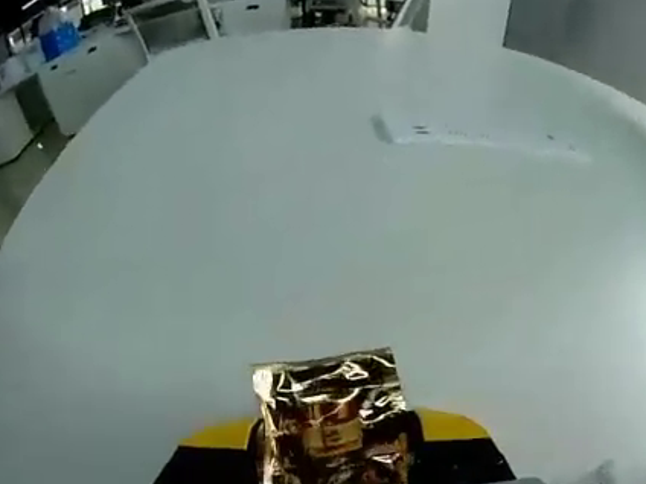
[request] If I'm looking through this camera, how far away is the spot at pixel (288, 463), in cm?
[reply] 9.9 cm.
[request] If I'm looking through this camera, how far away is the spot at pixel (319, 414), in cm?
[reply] 10.7 cm.
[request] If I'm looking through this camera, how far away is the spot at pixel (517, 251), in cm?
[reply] 21.1 cm.
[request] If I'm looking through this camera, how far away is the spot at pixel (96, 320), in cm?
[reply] 18.0 cm.
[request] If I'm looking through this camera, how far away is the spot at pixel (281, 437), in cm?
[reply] 10.3 cm.
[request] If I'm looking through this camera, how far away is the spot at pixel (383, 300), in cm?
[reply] 18.8 cm.
